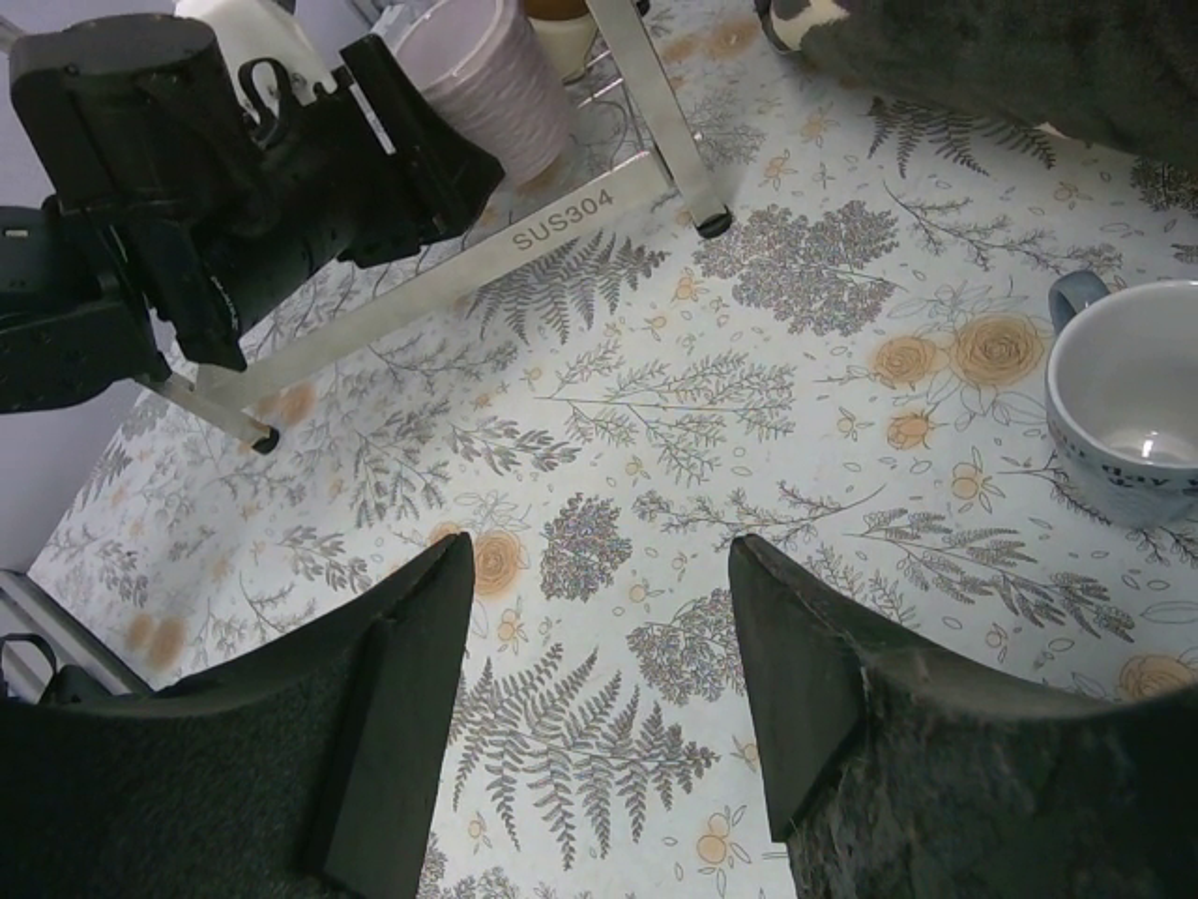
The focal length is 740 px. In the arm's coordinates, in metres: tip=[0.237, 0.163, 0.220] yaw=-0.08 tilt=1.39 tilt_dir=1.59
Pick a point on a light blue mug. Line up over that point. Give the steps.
Light blue mug: at (1120, 383)
Spot straight below the gripper: (833, 710)
Error right in the image ≈ 0.134 m
Error up in the image ≈ 0.106 m
Image right, in the arm's axes = (cos(yaw), sin(yaw)) = (cos(-0.08), sin(-0.08)) = (0.997, -0.080)
Image up, in the arm's axes = (-sin(yaw), cos(yaw)) = (0.080, 0.997)
Move = error right · image right + error up · image up = 0.134 · (0.997, -0.080) + 0.106 · (0.080, 0.997) = (0.142, 0.095) m
Goal = tip + move = (0.237, 0.163) + (0.142, 0.095) = (0.379, 0.258) m
Length of the move = √(0.142² + 0.095²) = 0.171 m
Already lined up (within 0.02 m)? 0.171 ≥ 0.02, so no
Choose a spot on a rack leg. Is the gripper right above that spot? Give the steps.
Rack leg: at (629, 45)
Spot straight below the gripper: (833, 710)
Error right in the image ≈ -0.025 m
Error up in the image ≈ 0.291 m
Image right, in the arm's axes = (cos(yaw), sin(yaw)) = (cos(-0.08), sin(-0.08)) = (0.997, -0.080)
Image up, in the arm's axes = (-sin(yaw), cos(yaw)) = (0.080, 0.997)
Move = error right · image right + error up · image up = -0.025 · (0.997, -0.080) + 0.291 · (0.080, 0.997) = (-0.002, 0.292) m
Goal = tip + move = (0.237, 0.163) + (-0.002, 0.292) = (0.235, 0.455) m
Length of the move = √((-0.002)² + 0.292²) = 0.292 m
Lined up (within 0.02 m)? 0.292 ≥ 0.02, so no
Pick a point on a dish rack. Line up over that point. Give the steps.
Dish rack: at (650, 160)
Spot straight below the gripper: (833, 710)
Error right in the image ≈ -0.044 m
Error up in the image ≈ 0.290 m
Image right, in the arm's axes = (cos(yaw), sin(yaw)) = (cos(-0.08), sin(-0.08)) = (0.997, -0.080)
Image up, in the arm's axes = (-sin(yaw), cos(yaw)) = (0.080, 0.997)
Move = error right · image right + error up · image up = -0.044 · (0.997, -0.080) + 0.290 · (0.080, 0.997) = (-0.021, 0.293) m
Goal = tip + move = (0.237, 0.163) + (-0.021, 0.293) = (0.216, 0.456) m
Length of the move = √((-0.021)² + 0.293²) = 0.294 m
Already lined up (within 0.02 m)? 0.294 ≥ 0.02, so no
